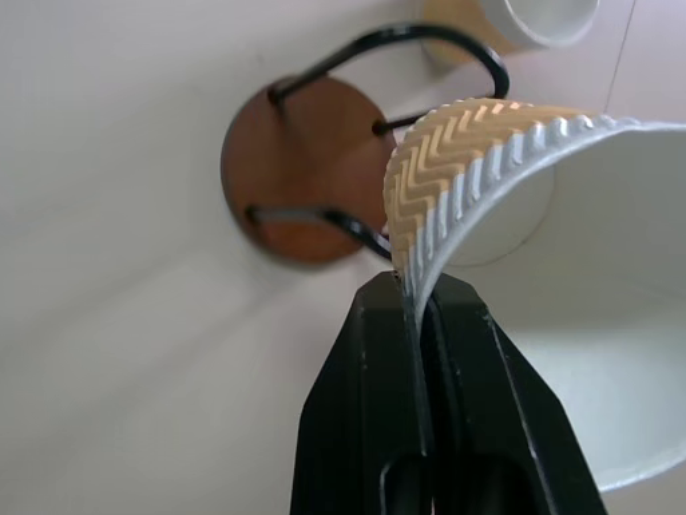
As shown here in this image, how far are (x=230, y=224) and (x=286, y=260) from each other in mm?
37

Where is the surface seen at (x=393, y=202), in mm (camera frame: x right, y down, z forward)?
(10, -11, 106)

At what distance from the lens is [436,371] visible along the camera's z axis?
0.068 meters

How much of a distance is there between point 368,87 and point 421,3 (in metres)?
0.069

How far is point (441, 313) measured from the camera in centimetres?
7.3

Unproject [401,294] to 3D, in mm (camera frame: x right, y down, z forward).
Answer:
(9, 6, 79)

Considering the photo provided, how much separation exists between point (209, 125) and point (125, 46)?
0.179 ft

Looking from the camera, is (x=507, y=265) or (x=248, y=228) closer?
(x=507, y=265)

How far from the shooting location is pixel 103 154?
25.3 cm

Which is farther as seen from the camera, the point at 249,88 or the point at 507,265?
the point at 249,88

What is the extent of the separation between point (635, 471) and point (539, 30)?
0.838ft

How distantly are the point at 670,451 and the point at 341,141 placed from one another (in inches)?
9.39

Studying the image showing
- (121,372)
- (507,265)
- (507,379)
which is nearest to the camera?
(507,379)

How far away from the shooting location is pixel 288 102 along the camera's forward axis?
287 mm

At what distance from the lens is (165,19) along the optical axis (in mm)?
262

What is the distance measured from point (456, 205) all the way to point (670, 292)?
6.6 centimetres

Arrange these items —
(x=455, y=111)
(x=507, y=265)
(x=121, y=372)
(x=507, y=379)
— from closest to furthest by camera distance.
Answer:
(x=507, y=379) < (x=455, y=111) < (x=507, y=265) < (x=121, y=372)

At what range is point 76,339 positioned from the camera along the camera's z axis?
25.1 centimetres

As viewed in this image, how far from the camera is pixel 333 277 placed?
0.311 metres

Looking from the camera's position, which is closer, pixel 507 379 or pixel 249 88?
pixel 507 379

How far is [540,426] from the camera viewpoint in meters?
0.061

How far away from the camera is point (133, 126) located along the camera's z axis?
259 mm

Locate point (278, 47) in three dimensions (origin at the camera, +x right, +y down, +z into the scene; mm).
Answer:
(-36, -118, 291)
